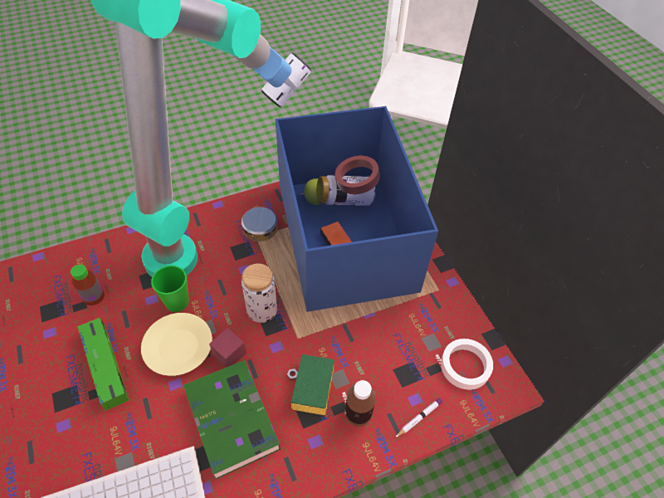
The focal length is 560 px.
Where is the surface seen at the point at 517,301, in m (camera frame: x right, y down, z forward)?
(0.503, 0.143, 1.512)

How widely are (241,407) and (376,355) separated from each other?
0.294m

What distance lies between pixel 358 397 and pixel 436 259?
44.8cm

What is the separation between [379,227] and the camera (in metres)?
1.355

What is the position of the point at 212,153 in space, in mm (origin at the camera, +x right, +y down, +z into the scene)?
(-586, -468, 2723)

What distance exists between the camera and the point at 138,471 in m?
0.987

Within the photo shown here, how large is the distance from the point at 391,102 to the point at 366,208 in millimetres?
1024

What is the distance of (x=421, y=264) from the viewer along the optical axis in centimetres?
115.5

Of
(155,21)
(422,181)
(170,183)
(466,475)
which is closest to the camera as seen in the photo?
(155,21)

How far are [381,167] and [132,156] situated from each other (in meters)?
0.616

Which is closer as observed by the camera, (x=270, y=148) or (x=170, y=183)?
(x=170, y=183)

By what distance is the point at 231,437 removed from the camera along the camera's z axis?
39.92 inches

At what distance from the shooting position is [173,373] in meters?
1.099

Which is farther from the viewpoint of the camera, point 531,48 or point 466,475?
point 466,475

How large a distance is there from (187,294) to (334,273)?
12.69 inches

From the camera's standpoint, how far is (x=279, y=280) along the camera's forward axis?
125.9cm

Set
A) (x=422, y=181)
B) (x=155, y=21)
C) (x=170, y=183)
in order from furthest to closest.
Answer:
(x=422, y=181), (x=170, y=183), (x=155, y=21)

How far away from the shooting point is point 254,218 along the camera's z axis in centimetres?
132.0

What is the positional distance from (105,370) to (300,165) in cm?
64.5

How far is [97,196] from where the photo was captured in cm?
253.4

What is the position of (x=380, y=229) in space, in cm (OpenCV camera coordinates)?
(11.8, -4.7, 135.2)

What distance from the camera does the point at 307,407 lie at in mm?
1055
